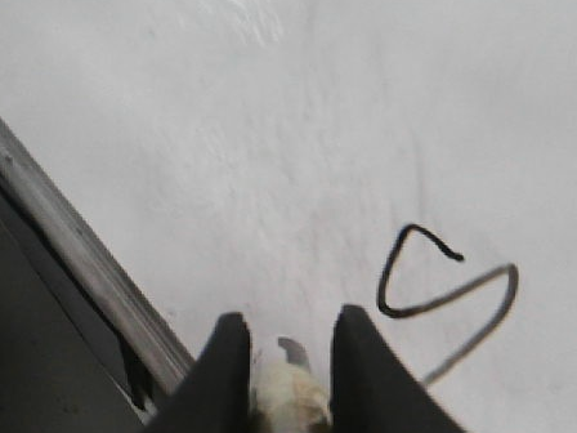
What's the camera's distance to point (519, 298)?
Approximately 8.8 in.
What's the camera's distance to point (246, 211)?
Approximately 10.7 in.
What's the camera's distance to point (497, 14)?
Approximately 8.8 in.
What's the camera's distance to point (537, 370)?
Approximately 8.7 in.
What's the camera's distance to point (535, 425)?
Approximately 8.7 in.
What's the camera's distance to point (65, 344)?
Approximately 46.2 in.
